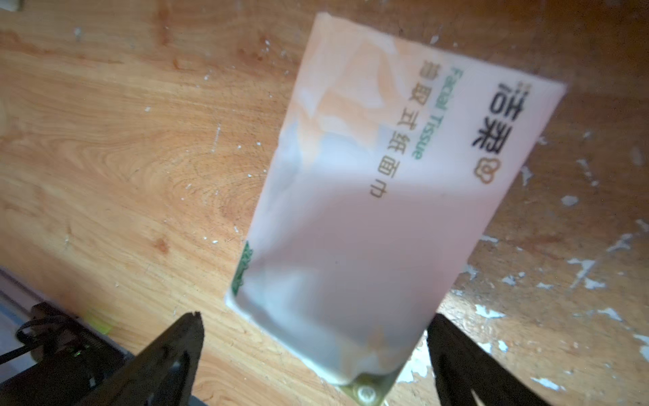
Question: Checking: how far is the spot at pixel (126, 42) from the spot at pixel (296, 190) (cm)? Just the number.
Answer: 22.0

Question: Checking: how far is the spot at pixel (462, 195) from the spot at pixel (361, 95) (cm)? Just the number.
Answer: 4.7

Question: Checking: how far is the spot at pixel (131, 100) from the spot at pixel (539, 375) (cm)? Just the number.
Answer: 33.5

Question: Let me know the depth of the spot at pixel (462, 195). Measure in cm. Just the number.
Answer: 7.6

